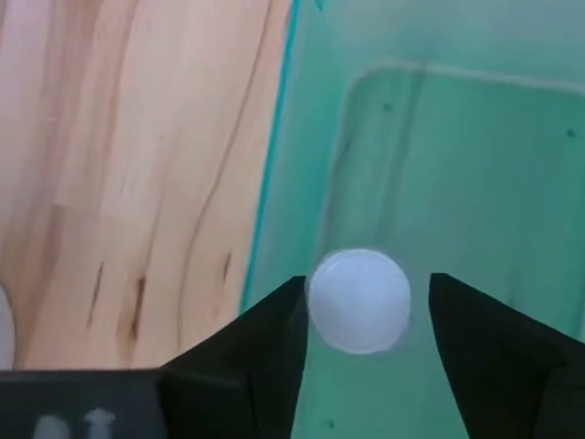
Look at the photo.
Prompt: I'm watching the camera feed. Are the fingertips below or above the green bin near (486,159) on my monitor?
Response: below

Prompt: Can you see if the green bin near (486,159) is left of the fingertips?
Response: no

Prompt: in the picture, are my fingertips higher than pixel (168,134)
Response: no

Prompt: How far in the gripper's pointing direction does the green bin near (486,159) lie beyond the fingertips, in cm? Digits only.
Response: 6.1

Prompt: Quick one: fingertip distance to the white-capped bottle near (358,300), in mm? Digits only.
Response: 14

